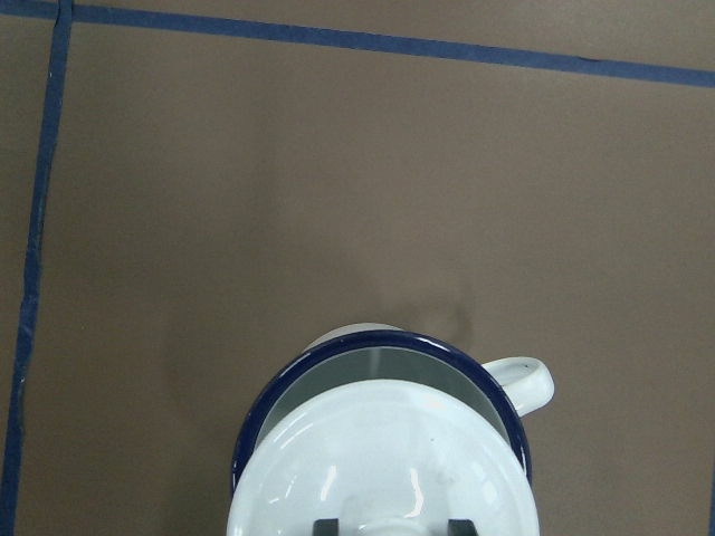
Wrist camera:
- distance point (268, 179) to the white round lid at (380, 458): 18.1 centimetres.
